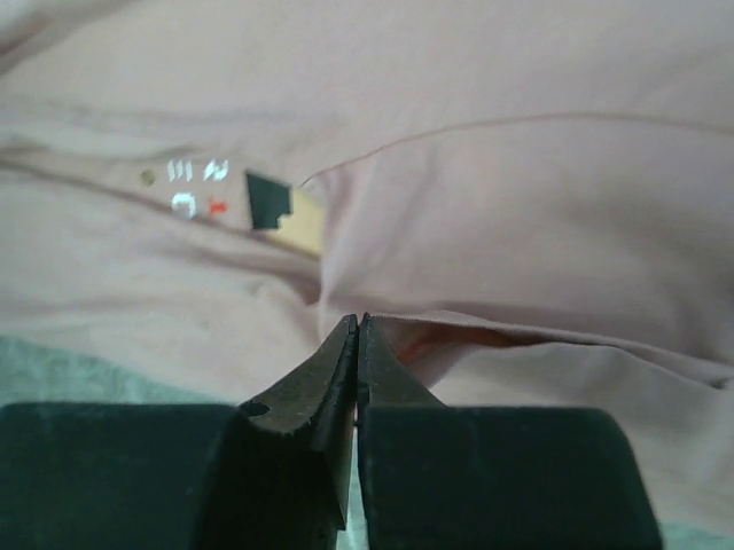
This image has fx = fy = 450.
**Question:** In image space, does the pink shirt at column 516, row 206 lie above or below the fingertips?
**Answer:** Above.

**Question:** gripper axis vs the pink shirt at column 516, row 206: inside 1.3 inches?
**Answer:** No.

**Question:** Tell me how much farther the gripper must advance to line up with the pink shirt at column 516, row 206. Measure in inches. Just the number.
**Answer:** 1.8

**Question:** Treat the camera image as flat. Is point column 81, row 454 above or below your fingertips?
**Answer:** Below.

